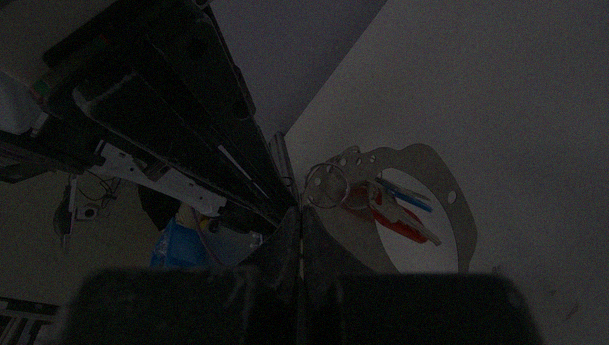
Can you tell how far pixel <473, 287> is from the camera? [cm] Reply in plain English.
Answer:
Relative to the camera, pixel <473, 287> sits at a depth of 3.2 centimetres.
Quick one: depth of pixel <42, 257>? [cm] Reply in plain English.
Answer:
The depth of pixel <42, 257> is 225.7 centimetres.
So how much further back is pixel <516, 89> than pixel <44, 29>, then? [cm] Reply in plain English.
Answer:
From the camera, pixel <516, 89> is more distant than pixel <44, 29> by 23.6 centimetres.
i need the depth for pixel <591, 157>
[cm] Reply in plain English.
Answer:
The camera sees pixel <591, 157> at a depth of 25.4 centimetres.
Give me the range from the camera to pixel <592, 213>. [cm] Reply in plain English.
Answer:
The range from the camera to pixel <592, 213> is 23.8 centimetres.
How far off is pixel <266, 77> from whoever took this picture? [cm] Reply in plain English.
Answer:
The range from the camera to pixel <266, 77> is 74.7 centimetres.
